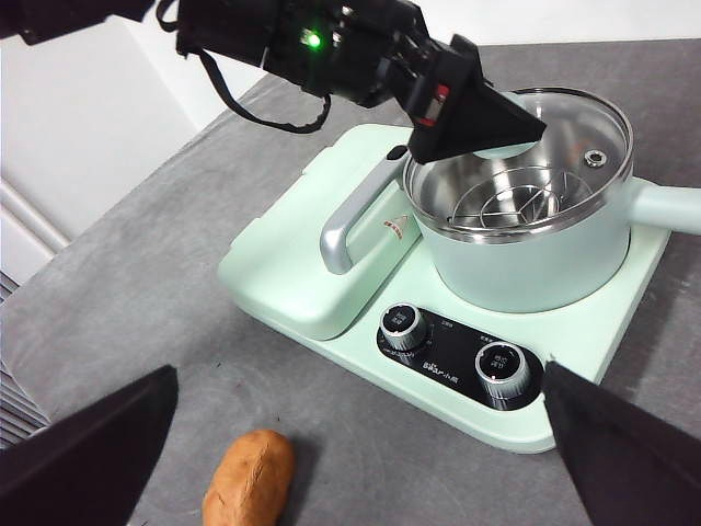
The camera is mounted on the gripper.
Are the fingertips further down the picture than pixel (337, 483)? no
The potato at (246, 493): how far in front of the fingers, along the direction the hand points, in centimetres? 17.3 centimetres
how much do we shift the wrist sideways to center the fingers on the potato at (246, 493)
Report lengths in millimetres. 83 millimetres left
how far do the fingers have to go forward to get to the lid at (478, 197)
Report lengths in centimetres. 26.8 centimetres
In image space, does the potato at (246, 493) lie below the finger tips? yes
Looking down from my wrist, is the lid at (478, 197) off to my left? no
